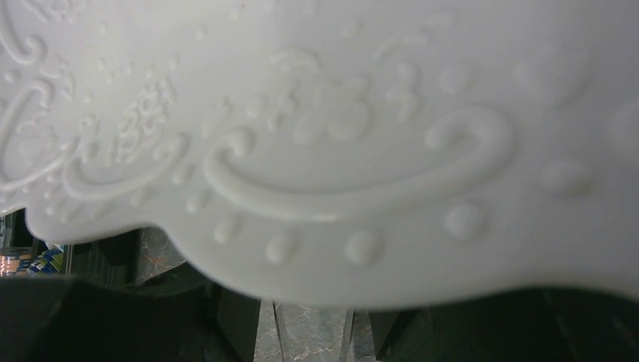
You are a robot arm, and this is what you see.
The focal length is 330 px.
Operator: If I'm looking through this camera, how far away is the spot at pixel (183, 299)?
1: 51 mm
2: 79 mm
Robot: 1
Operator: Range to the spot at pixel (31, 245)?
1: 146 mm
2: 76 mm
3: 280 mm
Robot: 3
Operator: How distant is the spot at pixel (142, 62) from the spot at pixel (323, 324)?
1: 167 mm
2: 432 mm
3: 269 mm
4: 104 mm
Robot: 1
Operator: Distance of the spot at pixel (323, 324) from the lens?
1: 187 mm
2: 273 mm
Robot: 1
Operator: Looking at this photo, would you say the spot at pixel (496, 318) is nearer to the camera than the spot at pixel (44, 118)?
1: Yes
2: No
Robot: 1
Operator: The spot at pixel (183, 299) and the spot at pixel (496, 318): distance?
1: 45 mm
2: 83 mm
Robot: 1
